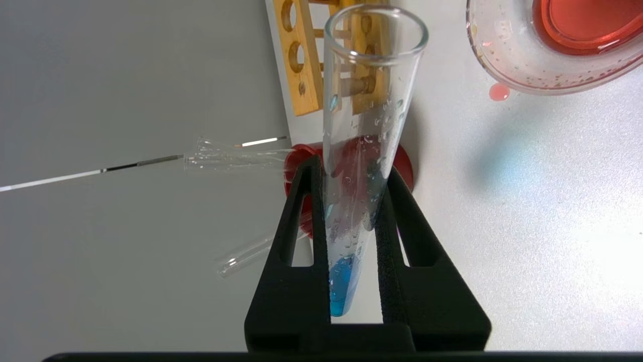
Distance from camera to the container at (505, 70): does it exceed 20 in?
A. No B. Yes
A. No
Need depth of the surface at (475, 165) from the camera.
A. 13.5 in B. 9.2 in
B. 9.2 in
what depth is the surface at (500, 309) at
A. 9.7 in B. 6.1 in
A. 9.7 in
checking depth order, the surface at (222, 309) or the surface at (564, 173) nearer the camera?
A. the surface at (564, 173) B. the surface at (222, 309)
A. the surface at (564, 173)
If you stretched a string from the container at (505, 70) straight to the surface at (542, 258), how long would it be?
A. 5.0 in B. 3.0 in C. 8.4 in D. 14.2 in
A. 5.0 in
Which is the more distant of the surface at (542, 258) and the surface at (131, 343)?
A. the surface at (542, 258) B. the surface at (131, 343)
B. the surface at (131, 343)
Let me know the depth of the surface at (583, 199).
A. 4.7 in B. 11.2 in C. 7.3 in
C. 7.3 in
